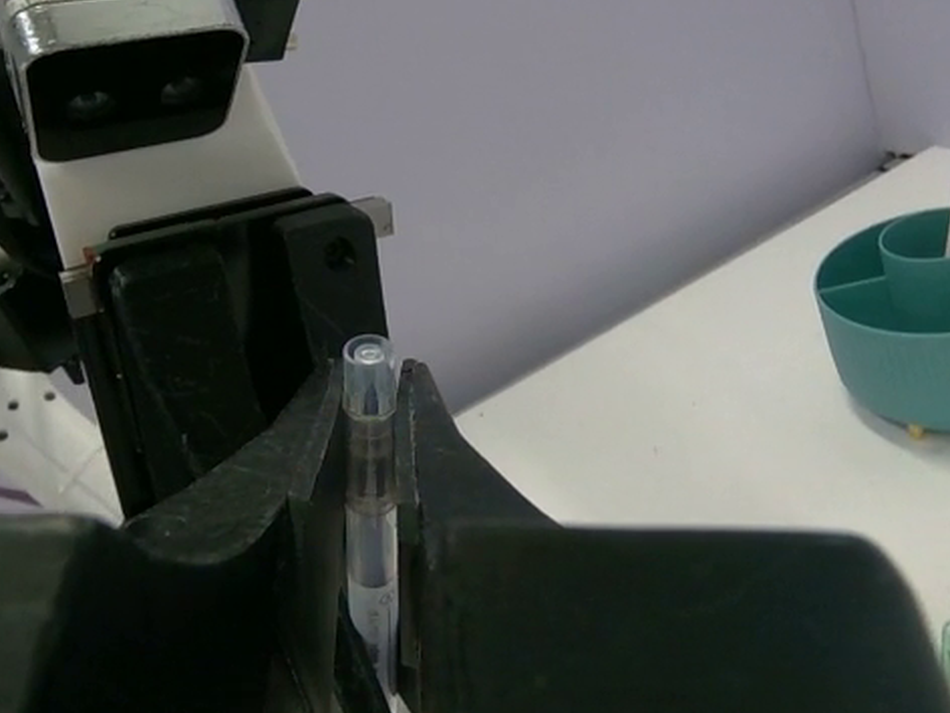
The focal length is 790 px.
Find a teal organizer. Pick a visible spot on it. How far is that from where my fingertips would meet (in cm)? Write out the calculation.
Where the fingertips would meet: pixel (372, 384), depth ≈ 14.9 cm
Teal organizer: pixel (890, 293), depth ≈ 51.7 cm
Forward = object depth − fingertip depth = 51.7 − 14.9 = 36.8 cm
Right of the fingertips ≈ 32.7 cm
Down from the fingertips ≈ -1.2 cm
Straight-line distance = √(forward² + right² + down²) = √(36.8² + 32.7² + (-1.2)²) = 49.2 cm
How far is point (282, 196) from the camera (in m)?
0.182
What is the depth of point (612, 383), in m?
0.683
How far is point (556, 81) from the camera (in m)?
0.755
